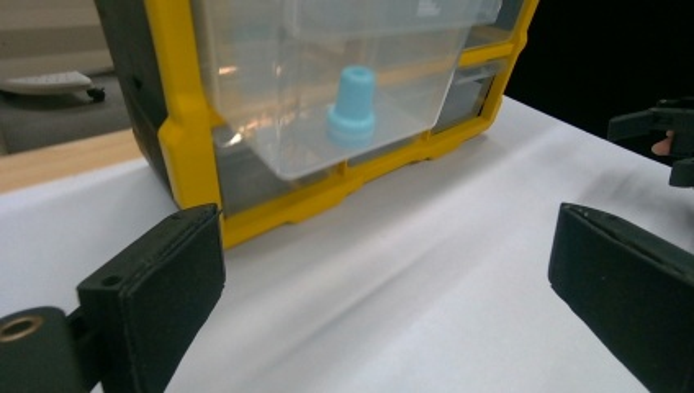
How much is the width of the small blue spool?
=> Roughly 1.8 cm
